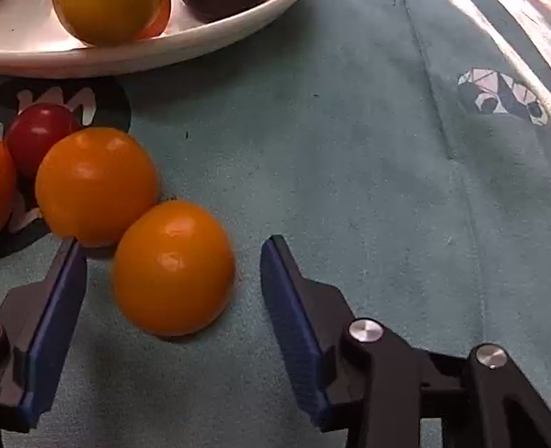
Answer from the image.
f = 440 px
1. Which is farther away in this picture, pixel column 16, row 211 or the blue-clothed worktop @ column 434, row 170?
It would be the blue-clothed worktop @ column 434, row 170.
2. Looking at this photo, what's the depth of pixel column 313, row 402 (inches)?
Around 3.0 in.
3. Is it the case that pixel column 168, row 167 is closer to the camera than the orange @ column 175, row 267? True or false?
False.
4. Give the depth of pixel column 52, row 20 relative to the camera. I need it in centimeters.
18.7 cm or so.
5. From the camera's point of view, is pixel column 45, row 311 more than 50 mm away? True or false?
True.
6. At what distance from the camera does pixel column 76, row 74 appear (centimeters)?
Looks like 15.0 cm.
